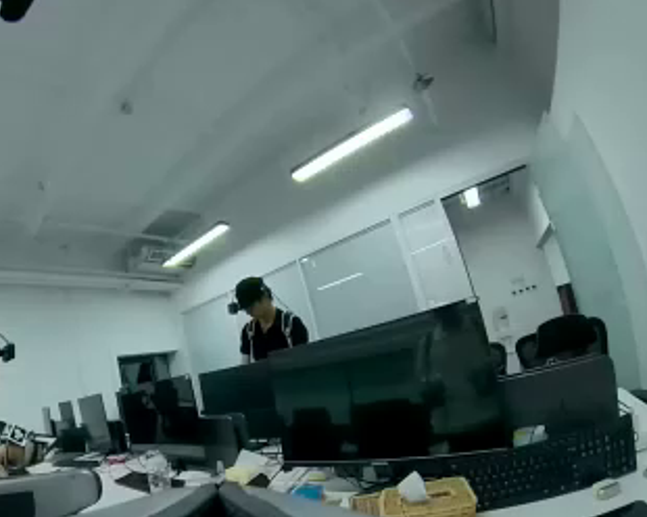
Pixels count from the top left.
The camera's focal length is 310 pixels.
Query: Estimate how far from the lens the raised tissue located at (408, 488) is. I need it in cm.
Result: 53.4 cm or so.
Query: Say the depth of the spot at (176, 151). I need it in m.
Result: 3.064 m, roughly.
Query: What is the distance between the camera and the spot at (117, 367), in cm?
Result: It's 361.2 cm away.
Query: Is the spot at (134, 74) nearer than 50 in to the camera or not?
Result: No
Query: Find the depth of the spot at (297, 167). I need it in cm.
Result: About 300.7 cm.
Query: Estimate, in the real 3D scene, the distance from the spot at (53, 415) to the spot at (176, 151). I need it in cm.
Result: It comes to 358.0 cm.
